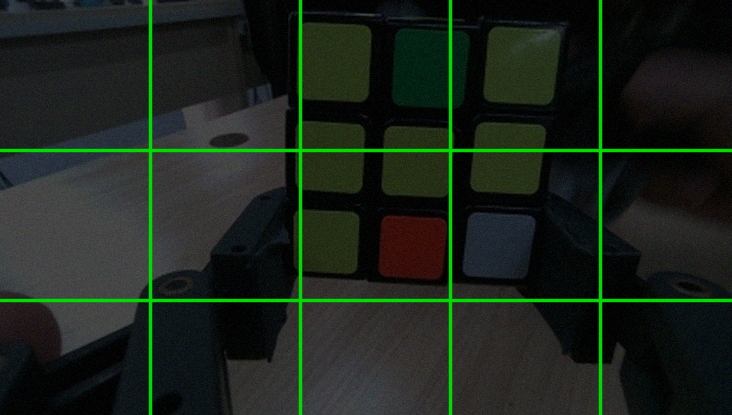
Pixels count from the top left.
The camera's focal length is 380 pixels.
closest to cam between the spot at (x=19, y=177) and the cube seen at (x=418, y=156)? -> The cube seen at (x=418, y=156)
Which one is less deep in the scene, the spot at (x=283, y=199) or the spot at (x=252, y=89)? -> The spot at (x=283, y=199)
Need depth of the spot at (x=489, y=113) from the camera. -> ~8.1 cm
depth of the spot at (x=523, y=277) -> ~8.6 cm
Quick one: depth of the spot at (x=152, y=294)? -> ~6.7 cm
